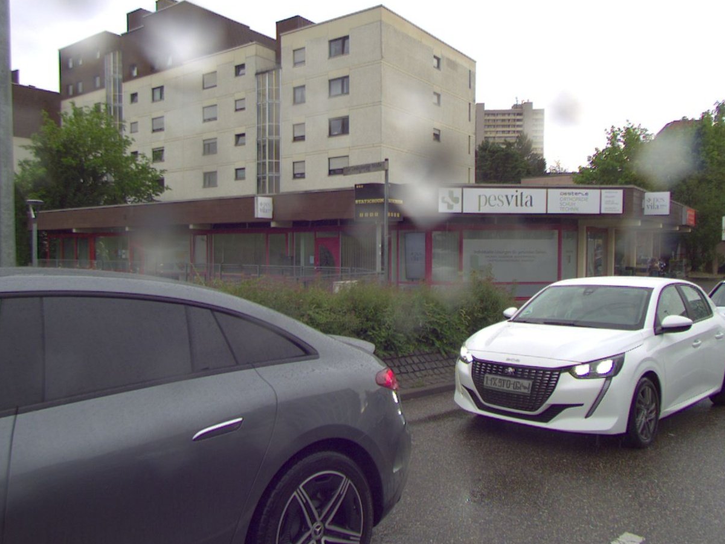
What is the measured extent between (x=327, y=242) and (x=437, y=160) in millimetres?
25111

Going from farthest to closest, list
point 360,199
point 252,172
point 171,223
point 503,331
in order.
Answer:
point 252,172 → point 171,223 → point 360,199 → point 503,331

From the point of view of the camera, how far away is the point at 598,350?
523 cm

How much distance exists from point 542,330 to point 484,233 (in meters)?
16.8

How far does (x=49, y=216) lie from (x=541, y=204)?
27.9m

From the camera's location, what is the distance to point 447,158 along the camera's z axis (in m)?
48.9

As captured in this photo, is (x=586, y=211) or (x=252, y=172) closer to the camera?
(x=586, y=211)

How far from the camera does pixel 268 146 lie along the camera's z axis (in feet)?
149

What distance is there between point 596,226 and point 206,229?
17493mm

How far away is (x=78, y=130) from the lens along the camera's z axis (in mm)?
37897

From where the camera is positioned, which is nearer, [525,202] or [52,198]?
[525,202]

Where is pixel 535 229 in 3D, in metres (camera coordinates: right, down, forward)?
(6.32, -1.49, 22.72)

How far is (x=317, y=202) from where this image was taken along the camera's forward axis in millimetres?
22996

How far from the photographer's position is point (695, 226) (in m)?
38.8

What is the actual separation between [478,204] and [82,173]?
28.6 meters

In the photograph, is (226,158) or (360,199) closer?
(360,199)

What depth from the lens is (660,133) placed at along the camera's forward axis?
47856mm

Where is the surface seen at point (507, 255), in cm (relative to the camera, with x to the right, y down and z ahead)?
(521, -59, 2234)

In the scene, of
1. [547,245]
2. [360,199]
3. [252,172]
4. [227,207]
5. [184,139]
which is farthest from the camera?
[184,139]

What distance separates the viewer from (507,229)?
2249 centimetres

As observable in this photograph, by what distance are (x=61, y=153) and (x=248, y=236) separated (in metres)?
18.3

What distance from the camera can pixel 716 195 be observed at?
38654 millimetres

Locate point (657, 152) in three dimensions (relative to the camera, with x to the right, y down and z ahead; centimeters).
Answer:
(2014, -789, 4311)
